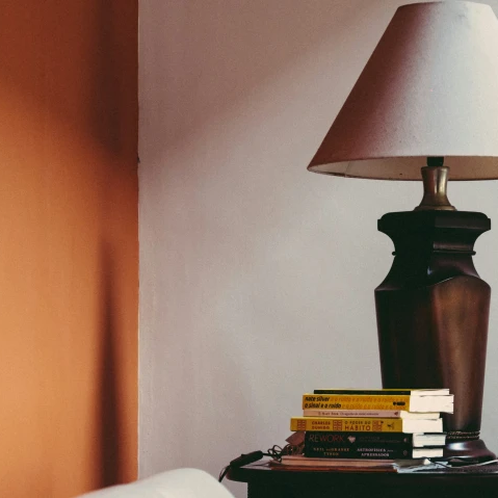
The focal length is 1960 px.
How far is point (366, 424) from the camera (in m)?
3.739
